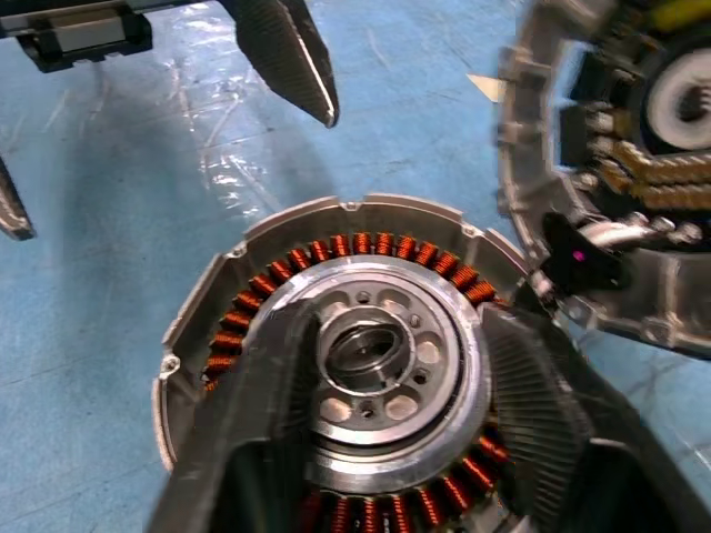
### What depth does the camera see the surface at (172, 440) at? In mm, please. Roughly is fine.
About 84 mm.

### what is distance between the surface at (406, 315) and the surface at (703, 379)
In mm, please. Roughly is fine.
About 89 mm.

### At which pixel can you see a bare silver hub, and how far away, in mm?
(368, 356), 102 mm

